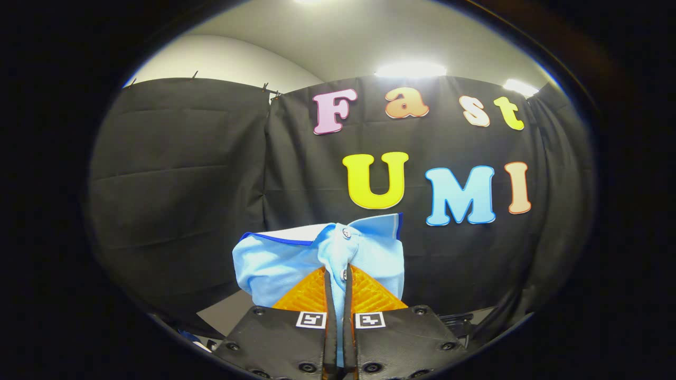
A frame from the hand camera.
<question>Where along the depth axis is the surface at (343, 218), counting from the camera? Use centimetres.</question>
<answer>about 83.5 centimeters</answer>
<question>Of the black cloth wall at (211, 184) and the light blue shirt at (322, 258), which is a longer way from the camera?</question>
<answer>the black cloth wall</answer>
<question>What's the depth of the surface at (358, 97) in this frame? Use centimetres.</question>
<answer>about 79.0 centimeters</answer>
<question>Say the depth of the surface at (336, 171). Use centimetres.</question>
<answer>about 84.2 centimeters</answer>
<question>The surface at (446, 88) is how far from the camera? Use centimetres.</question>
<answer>about 61.5 centimeters</answer>
